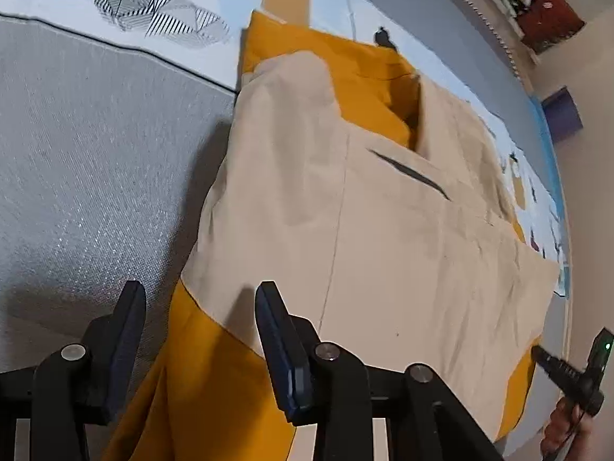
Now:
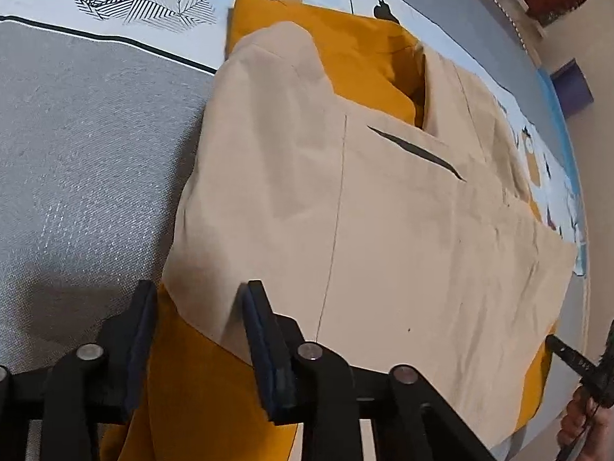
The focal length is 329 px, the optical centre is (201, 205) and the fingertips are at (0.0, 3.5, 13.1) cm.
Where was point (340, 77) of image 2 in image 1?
[344, 100]
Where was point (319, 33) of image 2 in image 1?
[330, 61]
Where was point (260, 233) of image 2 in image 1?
[273, 239]
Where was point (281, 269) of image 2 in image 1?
[288, 271]
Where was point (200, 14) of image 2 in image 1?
[215, 32]
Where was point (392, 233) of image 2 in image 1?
[384, 246]
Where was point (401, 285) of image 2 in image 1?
[391, 293]
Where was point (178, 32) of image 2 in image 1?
[195, 48]
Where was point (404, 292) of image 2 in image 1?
[394, 300]
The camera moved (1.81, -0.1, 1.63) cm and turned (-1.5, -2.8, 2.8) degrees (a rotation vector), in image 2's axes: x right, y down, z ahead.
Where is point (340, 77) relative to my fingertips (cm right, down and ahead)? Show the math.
Match in image 1: (344, 100)
Lens distortion: too large to triangulate
Estimated depth ≈ 23.6 cm
Right of the camera ≈ 11.3 cm
Down from the camera ≈ -10.4 cm
From the fingertips = (right, down, depth) − fingertips = (11.3, -10.4, 23.6) − (0.0, 3.5, 13.1) = (11.3, -13.9, 10.5) cm
Would the fingertips close on that exact spot? no
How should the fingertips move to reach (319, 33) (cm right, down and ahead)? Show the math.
Match in image 1: (330, 61)
Lens distortion: too large to triangulate
Estimated depth ≈ 24.6 cm
Right of the camera ≈ 10.4 cm
Down from the camera ≈ -15.0 cm
From the fingertips = (right, down, depth) − fingertips = (10.4, -15.0, 24.6) − (0.0, 3.5, 13.1) = (10.4, -18.5, 11.5) cm
Would the fingertips close on that exact spot? no
